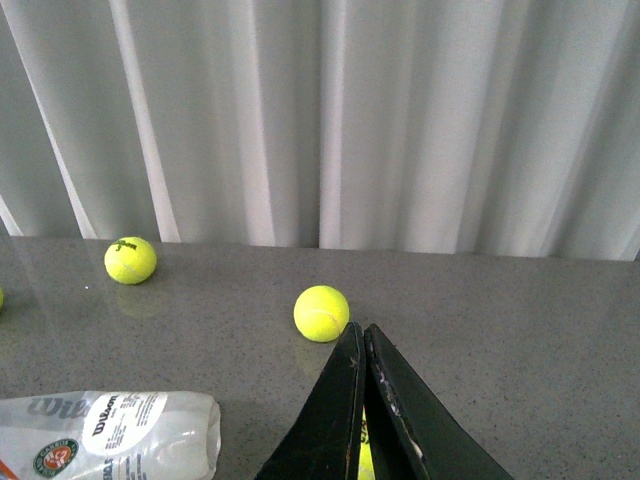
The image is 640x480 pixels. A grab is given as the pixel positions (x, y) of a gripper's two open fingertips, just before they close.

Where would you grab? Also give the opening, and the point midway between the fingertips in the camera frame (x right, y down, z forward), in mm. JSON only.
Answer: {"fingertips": [[290, 316], [352, 317]], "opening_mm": 75, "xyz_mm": [1, 88, 482]}

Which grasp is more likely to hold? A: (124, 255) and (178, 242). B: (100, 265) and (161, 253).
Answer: B

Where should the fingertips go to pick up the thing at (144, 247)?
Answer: [[100, 262], [163, 258]]

